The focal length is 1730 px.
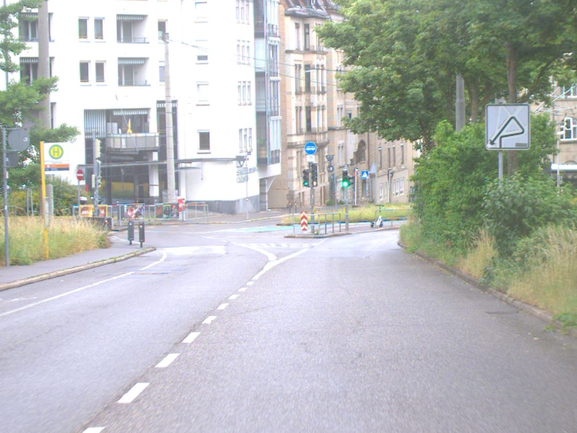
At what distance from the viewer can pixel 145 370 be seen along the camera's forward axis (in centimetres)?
1599

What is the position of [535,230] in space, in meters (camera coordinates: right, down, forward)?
(4.22, 0.24, 29.50)

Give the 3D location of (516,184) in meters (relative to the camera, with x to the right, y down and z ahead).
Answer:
(4.24, -0.58, 32.17)

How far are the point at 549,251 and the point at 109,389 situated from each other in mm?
13868

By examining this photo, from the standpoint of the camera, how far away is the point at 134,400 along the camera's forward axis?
1349cm

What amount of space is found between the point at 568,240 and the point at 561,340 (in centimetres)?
889

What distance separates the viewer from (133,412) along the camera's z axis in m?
12.8

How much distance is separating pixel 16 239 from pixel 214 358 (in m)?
28.5

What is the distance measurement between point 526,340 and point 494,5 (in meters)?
14.3

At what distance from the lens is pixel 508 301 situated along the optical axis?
87.2ft

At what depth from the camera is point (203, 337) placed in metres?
20.1

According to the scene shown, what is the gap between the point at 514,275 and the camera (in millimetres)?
28100

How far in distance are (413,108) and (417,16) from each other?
20133mm

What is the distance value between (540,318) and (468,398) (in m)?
8.76

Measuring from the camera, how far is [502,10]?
31.4 meters

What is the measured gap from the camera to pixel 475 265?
121 feet

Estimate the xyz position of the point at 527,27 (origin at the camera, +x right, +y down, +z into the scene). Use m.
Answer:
(4.34, -3.42, 31.37)

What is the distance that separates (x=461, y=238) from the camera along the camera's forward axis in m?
44.4
